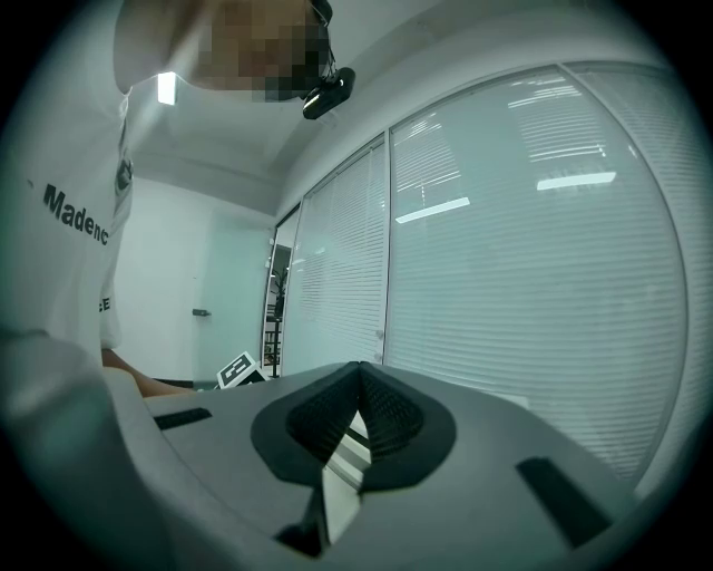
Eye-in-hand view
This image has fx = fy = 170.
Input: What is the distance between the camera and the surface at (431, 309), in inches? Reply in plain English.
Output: Maybe 21.5 inches.
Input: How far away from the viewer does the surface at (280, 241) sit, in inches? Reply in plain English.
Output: Approximately 82.7 inches.
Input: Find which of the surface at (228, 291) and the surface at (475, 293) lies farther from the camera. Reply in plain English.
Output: Probably the surface at (228, 291).
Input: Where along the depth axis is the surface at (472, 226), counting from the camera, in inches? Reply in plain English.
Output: Maybe 18.7 inches.
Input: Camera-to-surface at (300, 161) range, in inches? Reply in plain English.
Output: It's roughly 76.0 inches from the lens.
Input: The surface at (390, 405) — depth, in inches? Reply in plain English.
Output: Maybe 2.8 inches.
